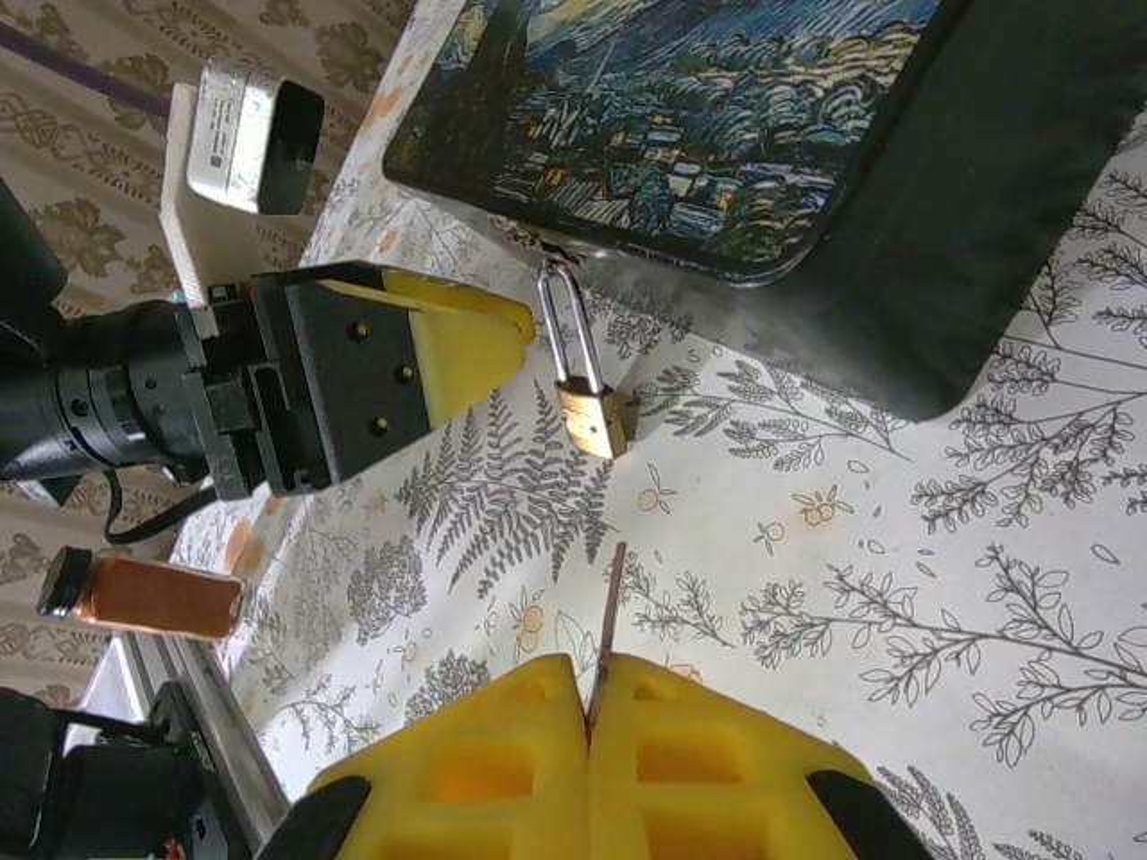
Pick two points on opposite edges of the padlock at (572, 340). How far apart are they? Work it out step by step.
True size ≈ 7.4 cm
Edge pixels: (553, 261), (602, 457)
Size in pixels = √((602 - 553)² + (457 - 261)²) = 202 px
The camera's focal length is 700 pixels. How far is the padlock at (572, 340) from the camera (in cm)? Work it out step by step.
Distance from the camera = focal length · true size / size in pixels = 700 · 7.4 / 202 = 25.6 cm
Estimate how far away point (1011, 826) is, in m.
0.146
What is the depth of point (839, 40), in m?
0.139
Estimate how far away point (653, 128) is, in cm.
17.4
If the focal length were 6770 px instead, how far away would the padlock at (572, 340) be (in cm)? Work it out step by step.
Distance from the camera = focal length · true size / size in pixels = 6770 · 7.4 / 202 = 248.0 cm
